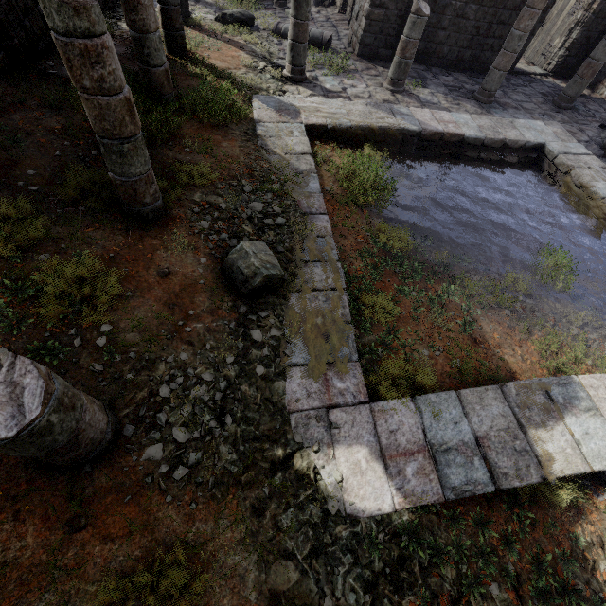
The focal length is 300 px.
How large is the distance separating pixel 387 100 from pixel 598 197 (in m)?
6.54

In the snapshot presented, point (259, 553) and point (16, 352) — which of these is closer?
point (259, 553)

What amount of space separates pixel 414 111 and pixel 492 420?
28.6ft

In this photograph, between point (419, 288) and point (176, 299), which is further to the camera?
point (419, 288)

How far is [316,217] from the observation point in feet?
20.2

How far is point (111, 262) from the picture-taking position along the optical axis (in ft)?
13.7

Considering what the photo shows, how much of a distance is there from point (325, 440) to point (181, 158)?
5.74 meters

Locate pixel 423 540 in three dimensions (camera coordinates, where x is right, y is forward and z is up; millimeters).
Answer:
(1350, 3389, -2653)

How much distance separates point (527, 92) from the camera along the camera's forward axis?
1205 centimetres

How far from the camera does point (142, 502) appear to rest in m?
2.98

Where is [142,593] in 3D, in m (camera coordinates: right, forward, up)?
(-1.37, 2.58, -2.47)

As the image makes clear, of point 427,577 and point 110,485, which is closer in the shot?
point 110,485

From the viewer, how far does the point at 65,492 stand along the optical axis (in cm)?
272

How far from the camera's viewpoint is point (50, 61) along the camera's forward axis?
21.1 ft

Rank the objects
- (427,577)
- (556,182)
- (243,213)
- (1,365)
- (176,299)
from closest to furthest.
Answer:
(1,365), (427,577), (176,299), (243,213), (556,182)

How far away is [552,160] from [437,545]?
10736 millimetres

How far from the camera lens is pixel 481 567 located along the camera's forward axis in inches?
131

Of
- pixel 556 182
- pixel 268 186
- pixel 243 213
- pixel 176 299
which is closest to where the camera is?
pixel 176 299

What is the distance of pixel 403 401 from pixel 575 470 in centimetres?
227

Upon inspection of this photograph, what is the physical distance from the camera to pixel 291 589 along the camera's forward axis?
298 centimetres

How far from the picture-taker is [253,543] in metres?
3.03

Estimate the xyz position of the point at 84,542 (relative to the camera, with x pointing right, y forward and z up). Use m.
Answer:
(-1.95, 2.71, -2.14)

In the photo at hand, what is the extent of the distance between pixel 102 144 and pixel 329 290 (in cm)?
368
